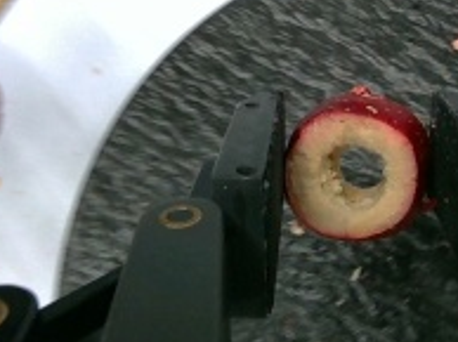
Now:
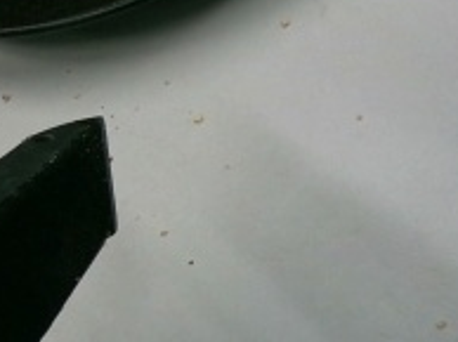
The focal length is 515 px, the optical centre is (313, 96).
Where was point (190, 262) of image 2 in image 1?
out of view
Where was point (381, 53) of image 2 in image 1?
out of view
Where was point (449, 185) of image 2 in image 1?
out of view
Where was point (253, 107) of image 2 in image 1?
out of view
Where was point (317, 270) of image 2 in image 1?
out of view
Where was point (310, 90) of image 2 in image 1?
out of view
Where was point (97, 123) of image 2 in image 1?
on the gripper
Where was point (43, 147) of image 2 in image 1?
on the gripper
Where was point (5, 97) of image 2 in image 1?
out of view
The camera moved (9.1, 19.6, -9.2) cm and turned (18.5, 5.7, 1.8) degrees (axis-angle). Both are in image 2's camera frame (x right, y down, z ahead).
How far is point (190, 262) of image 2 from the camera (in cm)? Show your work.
Same point in image 1: out of view, so can't triangulate
Depth by eye ~ 12.0 cm
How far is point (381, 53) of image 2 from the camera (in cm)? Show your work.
Same point in image 1: out of view, so can't triangulate
Depth by eye ~ 14.3 cm
